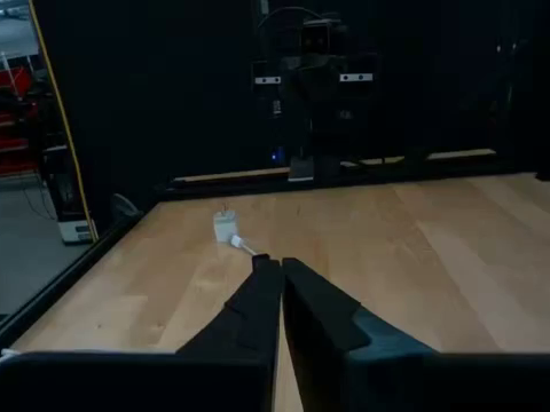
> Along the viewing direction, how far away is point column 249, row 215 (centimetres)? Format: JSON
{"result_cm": 66.3}
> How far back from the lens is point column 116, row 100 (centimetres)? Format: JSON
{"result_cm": 138.7}
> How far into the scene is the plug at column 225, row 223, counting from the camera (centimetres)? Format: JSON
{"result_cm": 56.7}
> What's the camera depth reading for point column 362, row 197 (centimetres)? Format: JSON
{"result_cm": 69.1}
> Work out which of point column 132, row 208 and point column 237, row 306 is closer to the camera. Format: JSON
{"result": "point column 237, row 306"}
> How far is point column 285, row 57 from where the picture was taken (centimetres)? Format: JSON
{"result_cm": 56.6}
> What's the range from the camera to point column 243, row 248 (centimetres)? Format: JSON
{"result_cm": 54.3}
